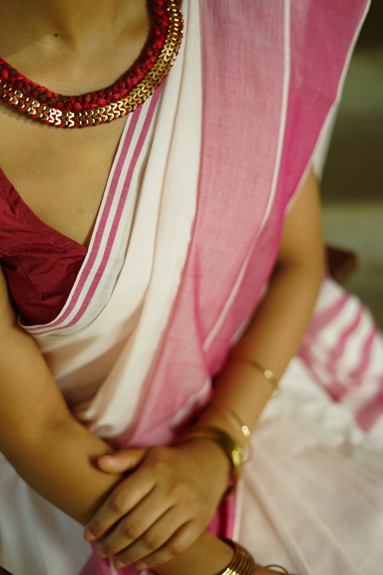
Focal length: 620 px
- Give me the range from the camera to the gold bangle near x=223, y=443. I need it in cm. Just the number.
= 60.8
- Which has more distance from the camera: point x=166, y=194 or the thin gold bracelet near x=259, y=368?
= thin gold bracelet near x=259, y=368
- Where along the depth axis is point x=228, y=142, counting from the camera (cm)? Just the number.
= 55.2
- Where along the depth axis is point x=163, y=178, counting from the camera (cm)? Just the number.
= 53.6
- How much distance lies between the gold bangle near x=223, y=443 and the thin gold bracelet near x=259, y=368, point to point (cm)? Just the number.
= 9.7
